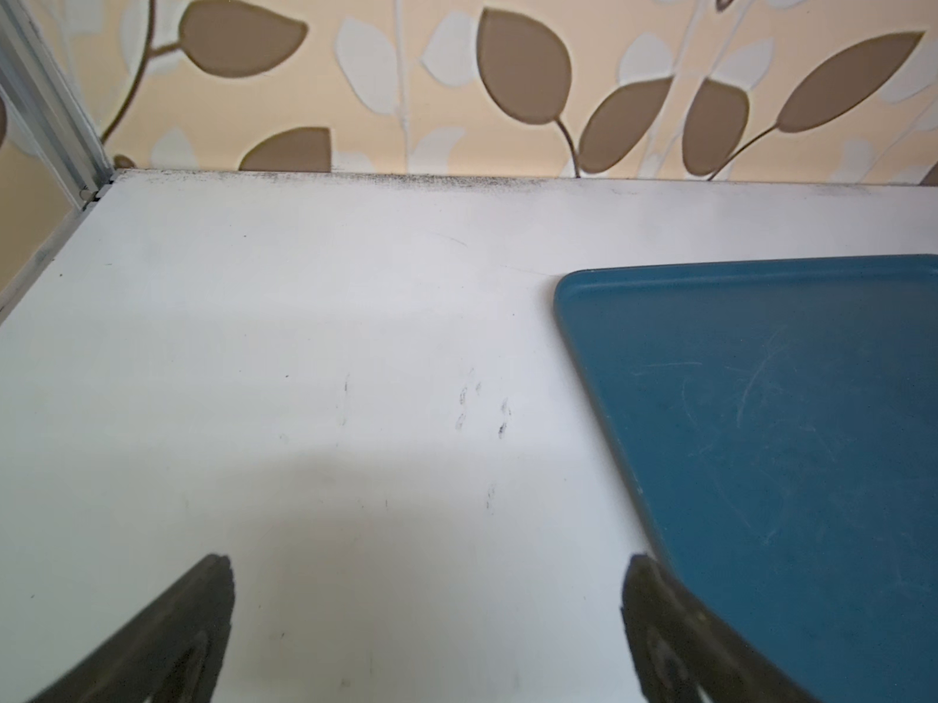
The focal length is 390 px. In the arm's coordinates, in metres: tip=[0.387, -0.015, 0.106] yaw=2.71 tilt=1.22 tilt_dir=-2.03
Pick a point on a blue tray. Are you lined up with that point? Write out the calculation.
Blue tray: at (792, 386)
Where the gripper would land, going straight down: (412, 644)
Gap right in the picture ≈ 0.235 m
Gap up in the picture ≈ 0.126 m
Picture right, in the arm's axes = (cos(yaw), sin(yaw)) = (cos(2.71), sin(2.71)) = (-0.908, 0.418)
Picture up, in the arm's axes = (-sin(yaw), cos(yaw)) = (-0.418, -0.908)
Move = gap right · picture right + gap up · picture up = 0.235 · (-0.908, 0.418) + 0.126 · (-0.418, -0.908) = (-0.266, -0.016) m
Goal = tip + move = (0.387, -0.015) + (-0.266, -0.016) = (0.121, -0.031) m
Length of the move = √((-0.266)² + (-0.016)²) = 0.266 m
Lined up (within 0.02 m)? 0.266 ≥ 0.02, so no
